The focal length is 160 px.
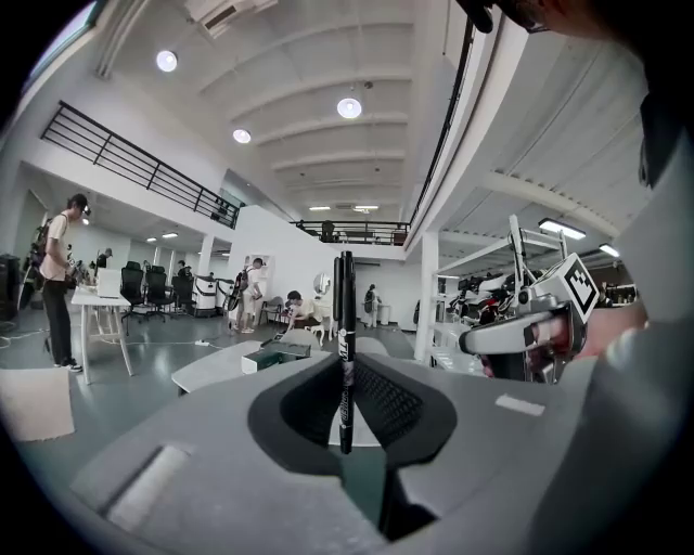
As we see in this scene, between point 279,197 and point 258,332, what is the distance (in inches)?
261.51

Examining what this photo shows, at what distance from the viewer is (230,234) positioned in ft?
15.874

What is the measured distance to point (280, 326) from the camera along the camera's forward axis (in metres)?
3.929

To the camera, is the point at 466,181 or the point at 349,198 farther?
the point at 349,198

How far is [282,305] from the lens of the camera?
164.54 inches

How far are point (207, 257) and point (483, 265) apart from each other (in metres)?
6.319

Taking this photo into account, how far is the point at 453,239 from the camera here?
319.2cm

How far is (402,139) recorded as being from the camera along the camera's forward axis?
180.15 inches

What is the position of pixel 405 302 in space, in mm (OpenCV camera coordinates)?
(2201, 1094, 5870)

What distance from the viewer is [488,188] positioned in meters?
1.514

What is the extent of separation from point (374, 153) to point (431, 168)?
3622 mm

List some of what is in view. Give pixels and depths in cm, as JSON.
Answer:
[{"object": "black marker", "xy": [344, 347], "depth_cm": 10.3}]

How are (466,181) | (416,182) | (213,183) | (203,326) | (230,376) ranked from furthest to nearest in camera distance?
(416,182)
(213,183)
(203,326)
(466,181)
(230,376)

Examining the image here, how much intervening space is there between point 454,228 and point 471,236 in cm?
54.2

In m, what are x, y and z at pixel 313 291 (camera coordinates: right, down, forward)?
(-0.840, 0.449, 4.193)

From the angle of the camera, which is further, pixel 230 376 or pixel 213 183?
pixel 213 183

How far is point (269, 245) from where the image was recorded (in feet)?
14.936

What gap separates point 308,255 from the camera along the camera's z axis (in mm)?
4364
